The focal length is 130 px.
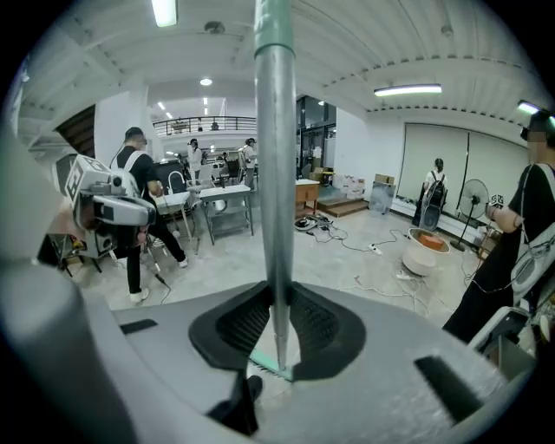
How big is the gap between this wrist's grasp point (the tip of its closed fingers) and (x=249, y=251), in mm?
1793

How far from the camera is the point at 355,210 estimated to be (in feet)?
10.276

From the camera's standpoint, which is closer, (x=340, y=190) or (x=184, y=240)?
(x=184, y=240)

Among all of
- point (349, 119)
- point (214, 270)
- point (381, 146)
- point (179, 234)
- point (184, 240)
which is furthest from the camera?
point (349, 119)

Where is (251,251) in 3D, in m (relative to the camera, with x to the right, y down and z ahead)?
(-0.386, 0.468, 1.799)

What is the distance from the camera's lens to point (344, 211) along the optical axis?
9.740 ft

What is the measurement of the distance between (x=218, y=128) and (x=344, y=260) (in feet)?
28.996

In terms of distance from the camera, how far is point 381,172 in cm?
324.3

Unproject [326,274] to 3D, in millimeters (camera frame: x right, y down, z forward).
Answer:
(542, 637, 1384)

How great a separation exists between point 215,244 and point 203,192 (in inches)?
32.50

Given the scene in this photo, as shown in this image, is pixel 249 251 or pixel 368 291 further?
pixel 249 251

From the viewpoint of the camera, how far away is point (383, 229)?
7.476ft

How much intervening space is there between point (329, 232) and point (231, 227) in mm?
1718

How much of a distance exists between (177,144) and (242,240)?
7.639 meters

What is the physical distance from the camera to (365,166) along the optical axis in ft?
11.954

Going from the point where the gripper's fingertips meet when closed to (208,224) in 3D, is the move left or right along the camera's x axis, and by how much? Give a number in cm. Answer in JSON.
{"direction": "left", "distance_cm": 108.6}

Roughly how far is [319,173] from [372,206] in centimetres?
254.6

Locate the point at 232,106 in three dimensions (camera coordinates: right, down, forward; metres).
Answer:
(-2.714, -6.609, 6.014)

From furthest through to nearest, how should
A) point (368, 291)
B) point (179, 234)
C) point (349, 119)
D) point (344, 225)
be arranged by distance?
1. point (349, 119)
2. point (344, 225)
3. point (179, 234)
4. point (368, 291)

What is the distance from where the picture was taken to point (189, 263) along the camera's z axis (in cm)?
153.6

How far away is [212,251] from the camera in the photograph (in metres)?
1.806

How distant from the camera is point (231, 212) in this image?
204.6 cm

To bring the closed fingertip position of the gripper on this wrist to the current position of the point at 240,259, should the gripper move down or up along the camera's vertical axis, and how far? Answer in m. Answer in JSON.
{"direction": "down", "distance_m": 0.488}

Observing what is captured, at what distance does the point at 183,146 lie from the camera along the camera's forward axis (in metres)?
5.823

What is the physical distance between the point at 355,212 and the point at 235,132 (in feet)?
24.826

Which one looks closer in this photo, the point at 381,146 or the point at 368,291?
the point at 368,291

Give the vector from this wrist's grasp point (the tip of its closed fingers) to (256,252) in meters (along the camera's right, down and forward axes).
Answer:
(-0.315, 0.423, 1.680)
